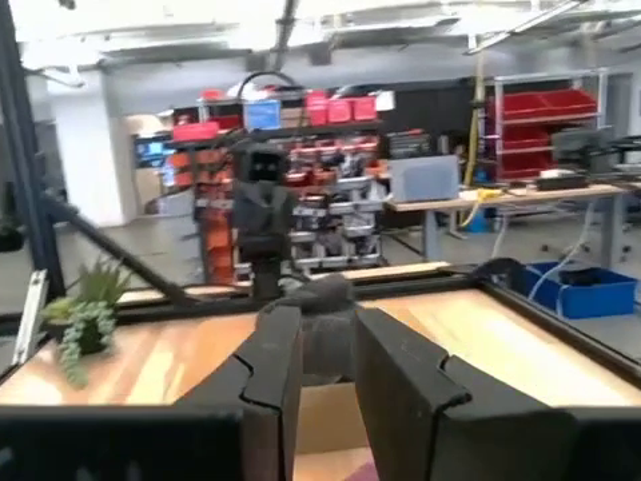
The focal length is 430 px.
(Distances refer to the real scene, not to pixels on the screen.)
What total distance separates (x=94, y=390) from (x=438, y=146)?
4.579 m

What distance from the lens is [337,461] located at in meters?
0.371

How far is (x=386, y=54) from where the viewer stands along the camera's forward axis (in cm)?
487.8

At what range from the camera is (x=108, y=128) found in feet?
15.731

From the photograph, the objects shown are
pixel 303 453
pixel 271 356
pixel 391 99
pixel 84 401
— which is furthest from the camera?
pixel 391 99

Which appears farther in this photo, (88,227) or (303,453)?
(88,227)

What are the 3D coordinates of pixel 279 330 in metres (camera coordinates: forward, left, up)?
(0.087, 0.008, -0.018)

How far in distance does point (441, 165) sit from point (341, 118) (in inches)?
23.08

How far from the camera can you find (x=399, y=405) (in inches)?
2.92

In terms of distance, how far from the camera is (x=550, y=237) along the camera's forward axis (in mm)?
4066

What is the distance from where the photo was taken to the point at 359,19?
4701 millimetres

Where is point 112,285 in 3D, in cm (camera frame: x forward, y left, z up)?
(61.3, 30.6, -6.6)

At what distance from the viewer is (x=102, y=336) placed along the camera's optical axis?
58.4 centimetres

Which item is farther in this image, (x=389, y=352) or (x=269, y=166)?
(x=269, y=166)

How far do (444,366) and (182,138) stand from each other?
3.064 m

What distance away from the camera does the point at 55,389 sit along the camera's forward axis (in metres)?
0.505

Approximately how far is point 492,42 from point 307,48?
2.029m

